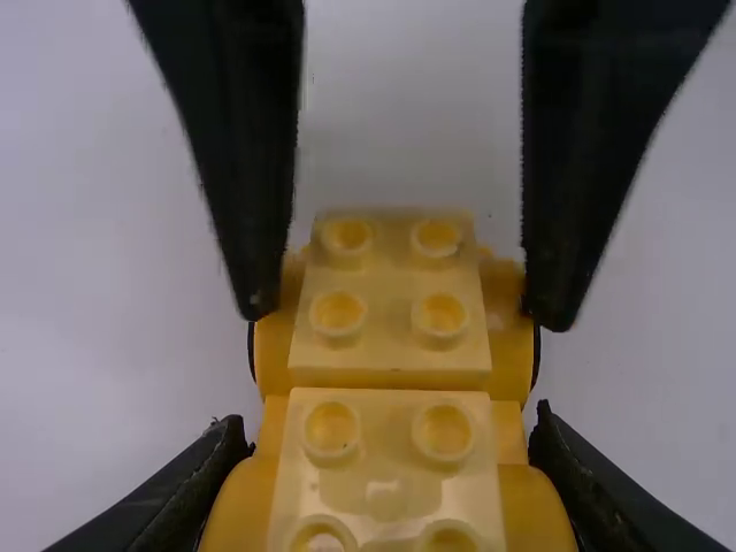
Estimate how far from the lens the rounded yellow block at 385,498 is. Maybe 5.9 cm.
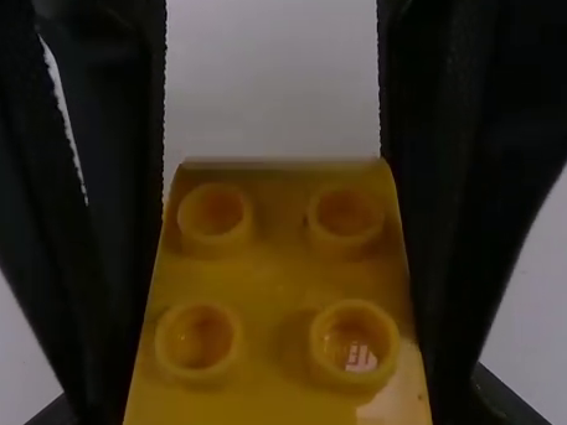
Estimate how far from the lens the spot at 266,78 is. Maybe 17.3 cm.
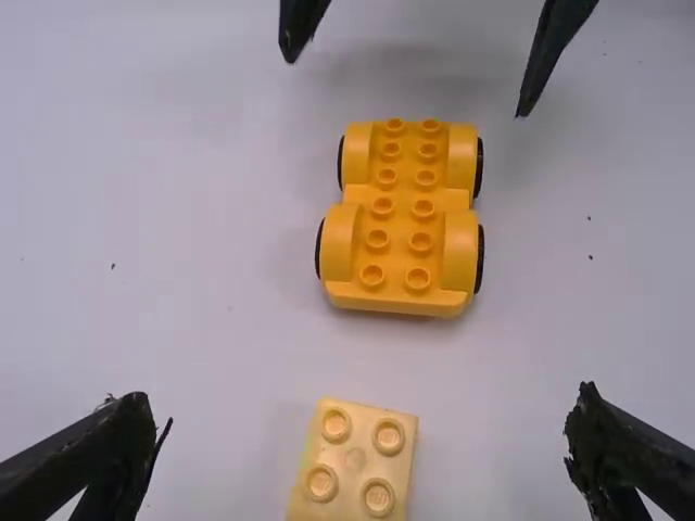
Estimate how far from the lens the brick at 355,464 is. Maybe 12.2 cm.
